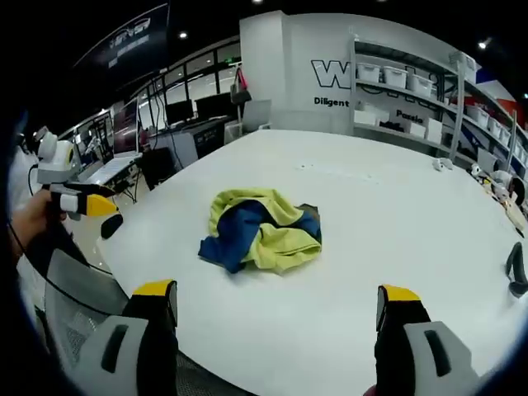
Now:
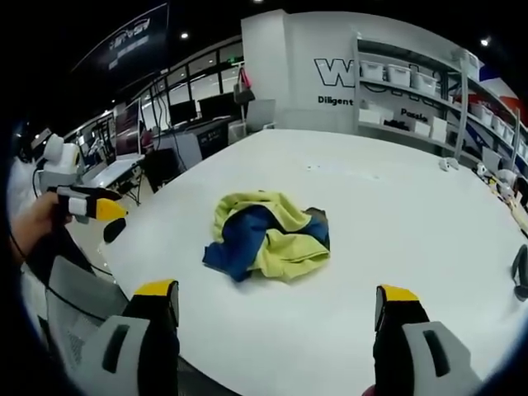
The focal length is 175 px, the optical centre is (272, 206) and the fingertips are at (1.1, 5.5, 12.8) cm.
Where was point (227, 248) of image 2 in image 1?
[222, 242]
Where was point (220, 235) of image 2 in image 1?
[215, 229]
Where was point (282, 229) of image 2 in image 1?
[275, 223]
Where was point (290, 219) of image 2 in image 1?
[283, 213]
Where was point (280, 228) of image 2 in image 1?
[274, 222]
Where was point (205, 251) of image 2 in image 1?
[200, 244]
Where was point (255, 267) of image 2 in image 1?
[248, 259]
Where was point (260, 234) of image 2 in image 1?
[254, 228]
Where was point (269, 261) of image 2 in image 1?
[262, 254]
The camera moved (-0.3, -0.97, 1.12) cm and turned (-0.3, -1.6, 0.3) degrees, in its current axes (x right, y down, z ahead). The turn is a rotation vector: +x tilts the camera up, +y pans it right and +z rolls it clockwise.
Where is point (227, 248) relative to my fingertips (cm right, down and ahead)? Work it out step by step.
Same point in image 1: (222, 242)
Lens distortion: small
Corrected for the turn = (222, 242) rotated by (0.3, 1.6, -0.3) degrees = (227, 241)
Disparity in y = 241 − 248 = -7 px, too small to triangulate
Depth by eye ≈ 27.9 cm
Right of the camera ≈ -7.6 cm
Down from the camera ≈ 7.1 cm
Offset = (right, down, depth) − fingertips = (-7.6, 7.1, 27.9) − (1.1, 5.5, 12.8) = (-8.7, 1.6, 15.1) cm
Between the fingers? no
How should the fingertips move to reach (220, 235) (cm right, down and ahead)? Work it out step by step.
Same point in image 1: (215, 229)
Lens distortion: small
Corrected for the turn = (215, 229) rotated by (0.3, 1.6, -0.3) degrees = (221, 228)
Disparity in y = 228 − 235 = -7 px, too small to triangulate
Depth by eye ≈ 32.4 cm
Right of the camera ≈ -10.1 cm
Down from the camera ≈ 5.6 cm
Offset = (right, down, depth) − fingertips = (-10.1, 5.6, 32.4) − (1.1, 5.5, 12.8) = (-11.2, 0.1, 19.6) cm
Between the fingers? no
